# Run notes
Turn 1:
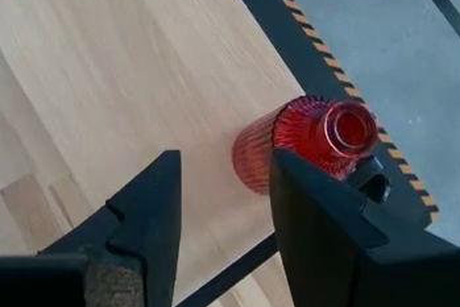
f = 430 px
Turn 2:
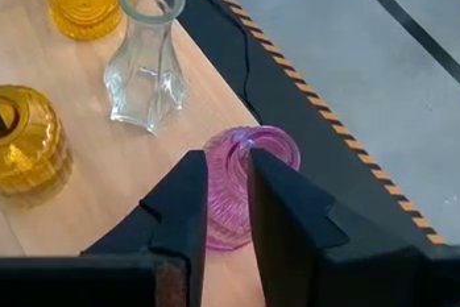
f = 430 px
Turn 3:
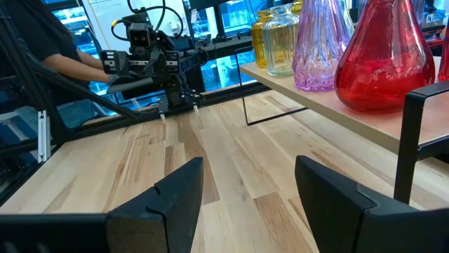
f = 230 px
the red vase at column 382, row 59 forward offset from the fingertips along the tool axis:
0.079 m
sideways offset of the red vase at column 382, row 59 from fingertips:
0.104 m right
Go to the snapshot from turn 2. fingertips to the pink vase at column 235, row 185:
0.114 m
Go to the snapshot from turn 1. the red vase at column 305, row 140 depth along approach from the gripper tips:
0.122 m
